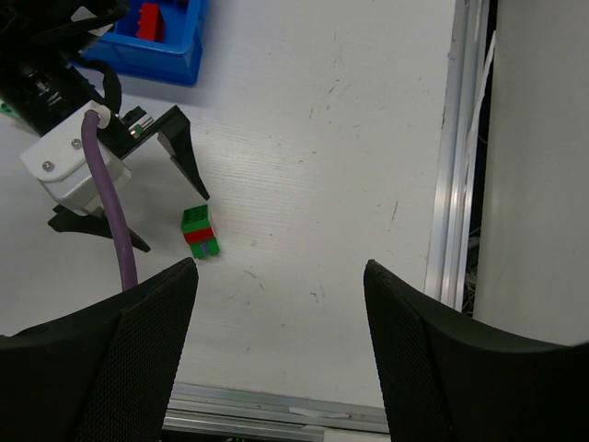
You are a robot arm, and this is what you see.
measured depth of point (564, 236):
15 inches
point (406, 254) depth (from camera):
19 inches
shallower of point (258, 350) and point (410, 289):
Point (410, 289)
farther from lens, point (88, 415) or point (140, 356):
Point (140, 356)
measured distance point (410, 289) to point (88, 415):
3 inches
